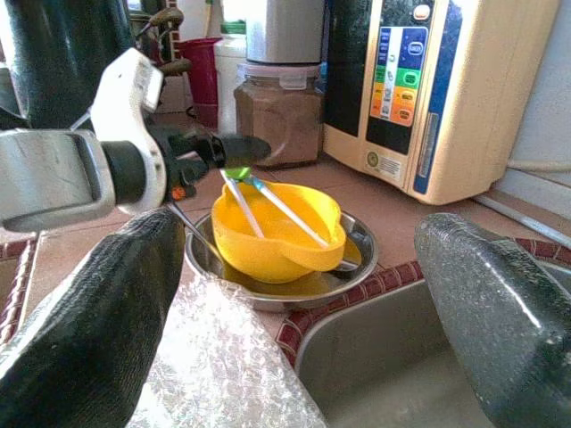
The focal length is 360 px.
Depth to the yellow plastic bowl, please.
Answer:
The z-distance from the camera to the yellow plastic bowl is 339 millimeters.
What distance is point (392, 333) from the camera at?
Answer:
The camera sees point (392, 333) at a depth of 337 millimeters.
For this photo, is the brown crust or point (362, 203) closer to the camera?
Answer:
I can't tell, because I don't see any brown crust.
Between point (306, 337) and point (31, 69), how far is it?
Answer:
The vector from point (31, 69) to point (306, 337) has a length of 433 millimeters.
